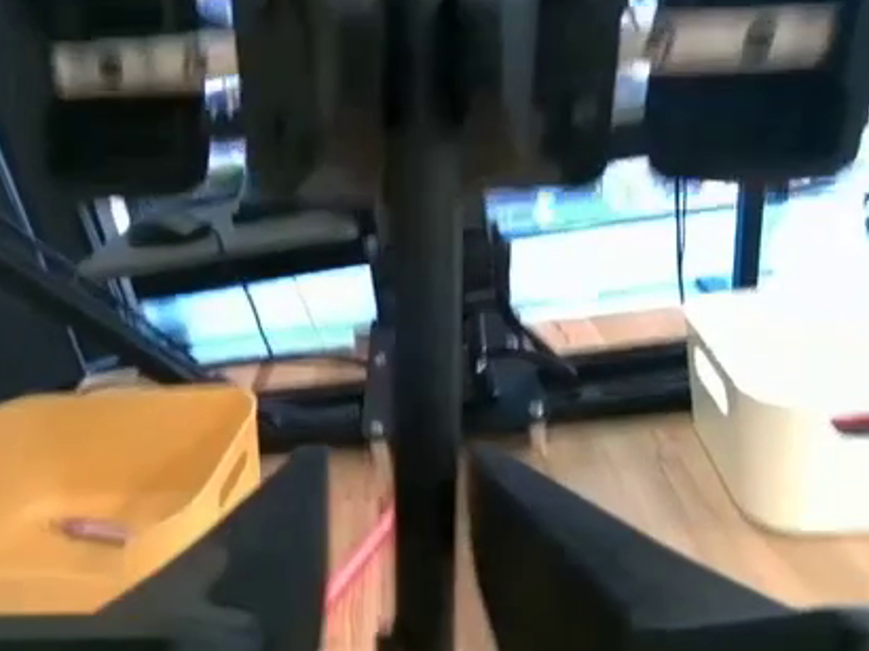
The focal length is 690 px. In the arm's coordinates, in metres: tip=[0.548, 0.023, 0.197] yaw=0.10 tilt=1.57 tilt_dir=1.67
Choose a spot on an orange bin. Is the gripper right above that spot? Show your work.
Orange bin: pixel (132, 459)
Where the gripper would land: (407, 469)
Offset right in the image ≈ -0.174 m
Offset up in the image ≈ 0.301 m
Image right, in the arm's axes = (cos(yaw), sin(yaw)) = (cos(0.10), sin(0.10)) = (0.995, 0.100)
Image up, in the arm's axes = (-sin(yaw), cos(yaw)) = (-0.100, 0.995)
Move = offset right * image right + offset up * image up = -0.174 * (0.995, 0.100) + 0.301 * (-0.100, 0.995) = (-0.203, 0.282) m
New position = tip + move = (0.548, 0.023) + (-0.203, 0.282) = (0.345, 0.305) m
Length of the move = sqrt((-0.203)^2 + 0.282^2) = 0.347 m
Lined up (within 0.02 m)? 0.347 >= 0.02, so no
